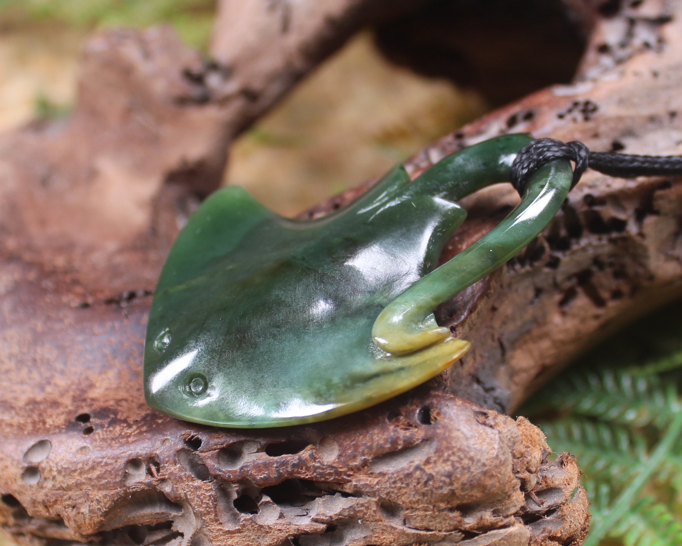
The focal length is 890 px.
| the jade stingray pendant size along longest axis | 0.052 m |
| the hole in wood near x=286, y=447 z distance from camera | 0.097 m |
